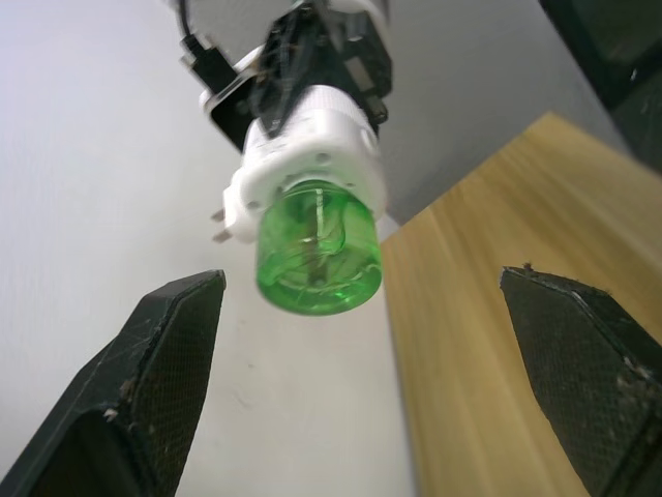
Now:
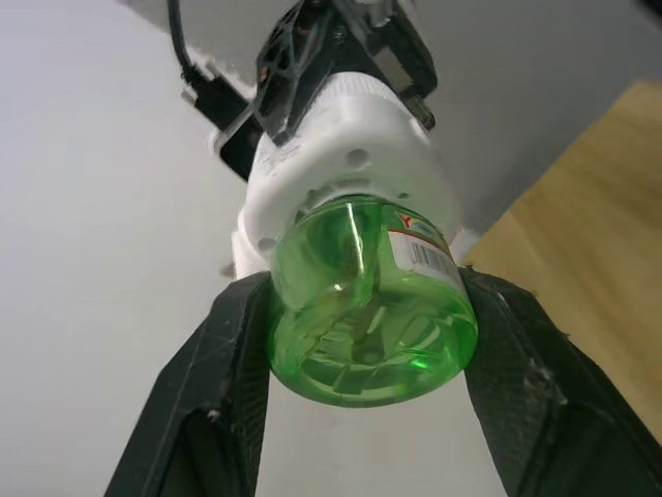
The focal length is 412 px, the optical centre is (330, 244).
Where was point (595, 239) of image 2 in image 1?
[495, 238]
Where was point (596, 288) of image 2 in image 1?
[490, 278]
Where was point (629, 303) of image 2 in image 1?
hidden
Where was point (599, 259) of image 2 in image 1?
[496, 255]
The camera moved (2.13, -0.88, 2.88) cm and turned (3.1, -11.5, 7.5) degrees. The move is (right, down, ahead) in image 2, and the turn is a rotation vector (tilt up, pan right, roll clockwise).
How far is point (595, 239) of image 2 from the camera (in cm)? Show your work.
In image 1: (495, 238)
Lens distortion: small
With the camera's turn undone = (495, 238) rotated by (-3.1, 11.5, -7.5) degrees = (599, 231)
Parallax in y = 231 - 239 = -8 px, too small to triangulate
Depth ≈ 40.1 cm
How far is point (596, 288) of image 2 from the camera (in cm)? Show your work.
In image 1: (490, 278)
Lens distortion: small
With the camera's turn undone = (490, 278) rotated by (-3.1, 11.5, -7.5) degrees = (601, 276)
Parallax in y = 276 - 288 = -12 px
Pixels from centre = 276 - 244 = 32 px
Depth = (focal length · move down - pixels from centre · move ahead) / parallax = (412 · (-0.88) - 32 · 2.88) / (-12) = (-362.56 - 92.16) / (-12) = -454.72 / (-12) = 37.9 cm
